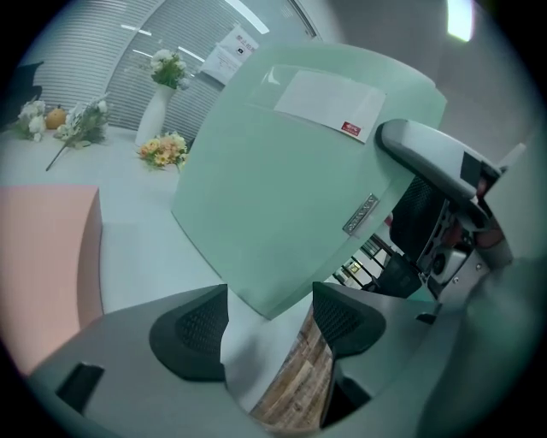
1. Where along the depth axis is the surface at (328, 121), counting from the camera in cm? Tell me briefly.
Around 8.4 centimetres.
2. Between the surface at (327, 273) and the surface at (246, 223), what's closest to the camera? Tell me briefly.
It's the surface at (327, 273).
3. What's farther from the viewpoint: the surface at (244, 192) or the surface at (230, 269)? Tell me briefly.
The more distant is the surface at (230, 269).
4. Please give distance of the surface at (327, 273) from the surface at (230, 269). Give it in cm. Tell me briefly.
About 11.4 centimetres apart.
